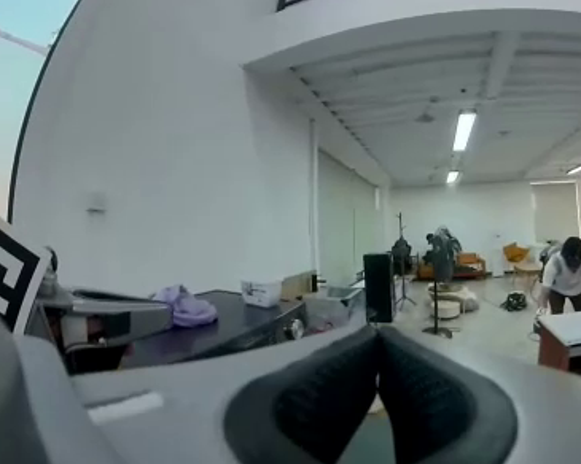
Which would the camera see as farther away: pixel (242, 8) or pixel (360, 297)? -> pixel (360, 297)
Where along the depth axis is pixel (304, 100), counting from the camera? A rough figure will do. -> 2.2 m
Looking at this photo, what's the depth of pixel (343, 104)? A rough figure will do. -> 2.5 m
